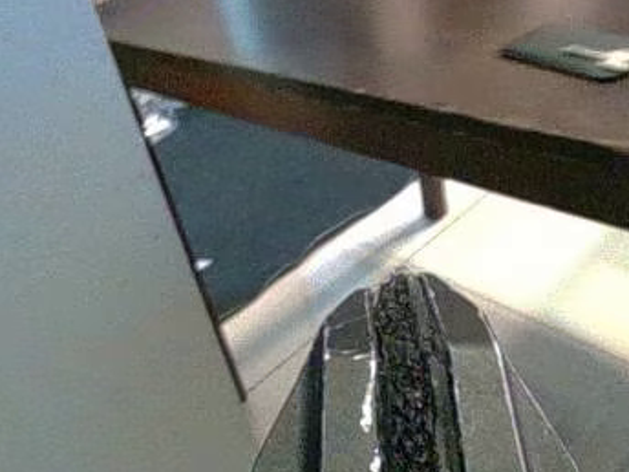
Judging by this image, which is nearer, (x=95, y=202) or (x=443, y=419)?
(x=443, y=419)

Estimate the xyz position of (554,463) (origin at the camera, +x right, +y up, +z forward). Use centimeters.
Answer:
(2.4, -2.2, 7.4)

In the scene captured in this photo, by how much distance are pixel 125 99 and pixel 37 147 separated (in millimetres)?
84

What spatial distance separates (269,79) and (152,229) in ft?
0.592

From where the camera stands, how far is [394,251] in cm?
145.2

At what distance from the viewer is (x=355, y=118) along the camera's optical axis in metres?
0.538

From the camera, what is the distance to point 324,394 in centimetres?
8.0

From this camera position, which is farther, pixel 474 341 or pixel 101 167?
pixel 101 167

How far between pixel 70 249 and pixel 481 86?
357 mm

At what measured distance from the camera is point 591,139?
0.421 m

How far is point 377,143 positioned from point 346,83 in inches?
2.34

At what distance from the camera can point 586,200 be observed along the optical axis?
0.415 m

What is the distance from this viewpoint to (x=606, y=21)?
0.548 meters

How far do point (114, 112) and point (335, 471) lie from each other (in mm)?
578

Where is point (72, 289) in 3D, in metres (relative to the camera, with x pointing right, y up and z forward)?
(-0.206, -0.046, 0.632)

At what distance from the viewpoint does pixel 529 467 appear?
7.3cm

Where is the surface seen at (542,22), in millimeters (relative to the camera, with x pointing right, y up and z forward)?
(176, 166, 571)

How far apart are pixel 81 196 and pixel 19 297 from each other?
95 millimetres

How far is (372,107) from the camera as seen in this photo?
1.718ft

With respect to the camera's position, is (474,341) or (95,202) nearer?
(474,341)

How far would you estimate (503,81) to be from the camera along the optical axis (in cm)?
50.4
